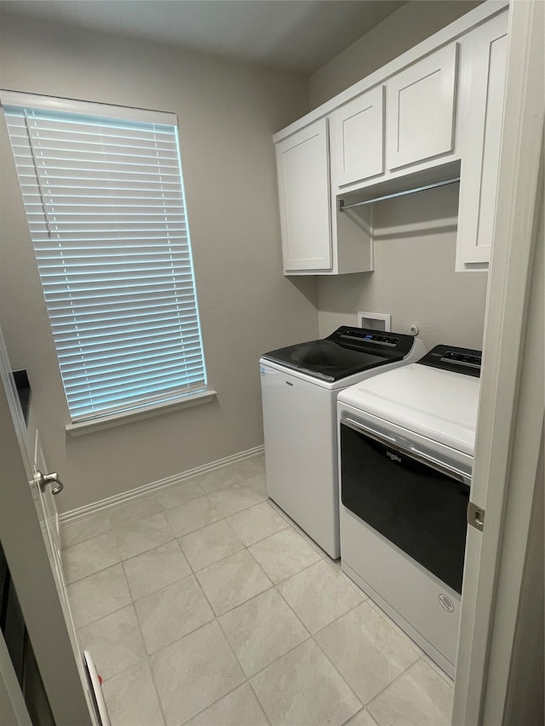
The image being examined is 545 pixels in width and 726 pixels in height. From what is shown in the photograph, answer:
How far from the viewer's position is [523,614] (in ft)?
2.32

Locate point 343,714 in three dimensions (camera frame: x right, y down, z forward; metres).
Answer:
(0.23, 1.16, 1.26)

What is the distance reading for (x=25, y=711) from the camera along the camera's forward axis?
651 millimetres

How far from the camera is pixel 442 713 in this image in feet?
4.05

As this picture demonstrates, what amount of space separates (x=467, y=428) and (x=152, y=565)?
64.6 inches

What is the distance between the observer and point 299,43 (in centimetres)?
208

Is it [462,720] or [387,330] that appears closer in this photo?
[462,720]

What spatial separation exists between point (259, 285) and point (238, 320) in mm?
279

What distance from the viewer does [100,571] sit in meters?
1.90

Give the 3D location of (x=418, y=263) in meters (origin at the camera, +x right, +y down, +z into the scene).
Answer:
(0.77, -0.52, 2.00)

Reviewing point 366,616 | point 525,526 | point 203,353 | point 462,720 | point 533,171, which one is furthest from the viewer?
point 203,353

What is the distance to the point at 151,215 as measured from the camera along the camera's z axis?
2186 mm

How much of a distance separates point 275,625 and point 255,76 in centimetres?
291

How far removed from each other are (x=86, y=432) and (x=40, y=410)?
0.27 m

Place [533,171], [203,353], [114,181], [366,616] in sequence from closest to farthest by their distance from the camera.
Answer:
[533,171]
[366,616]
[114,181]
[203,353]

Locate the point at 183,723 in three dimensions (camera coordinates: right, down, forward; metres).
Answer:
(-0.29, 1.19, 1.26)

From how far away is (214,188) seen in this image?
2.31 m

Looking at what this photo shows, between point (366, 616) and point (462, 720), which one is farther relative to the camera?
point (366, 616)

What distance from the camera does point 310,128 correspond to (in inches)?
82.2

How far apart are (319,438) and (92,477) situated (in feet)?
4.78

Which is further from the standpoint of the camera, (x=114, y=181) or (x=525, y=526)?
(x=114, y=181)

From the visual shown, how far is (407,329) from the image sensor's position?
2.15 meters

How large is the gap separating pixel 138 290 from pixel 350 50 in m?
1.80
